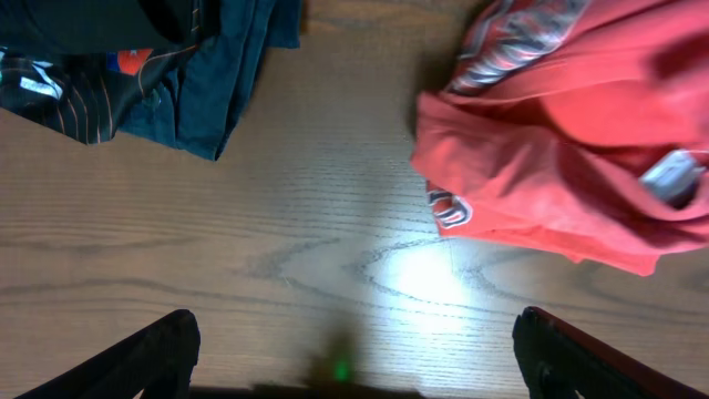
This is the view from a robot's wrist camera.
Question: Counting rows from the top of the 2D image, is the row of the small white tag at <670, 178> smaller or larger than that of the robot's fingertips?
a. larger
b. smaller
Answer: b. smaller

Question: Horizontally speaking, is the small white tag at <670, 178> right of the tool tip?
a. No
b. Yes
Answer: b. Yes

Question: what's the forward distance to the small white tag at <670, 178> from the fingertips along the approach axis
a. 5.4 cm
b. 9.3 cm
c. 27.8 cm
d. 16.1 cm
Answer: d. 16.1 cm

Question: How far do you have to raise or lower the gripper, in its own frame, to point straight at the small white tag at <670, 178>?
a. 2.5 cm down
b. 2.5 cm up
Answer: a. 2.5 cm down

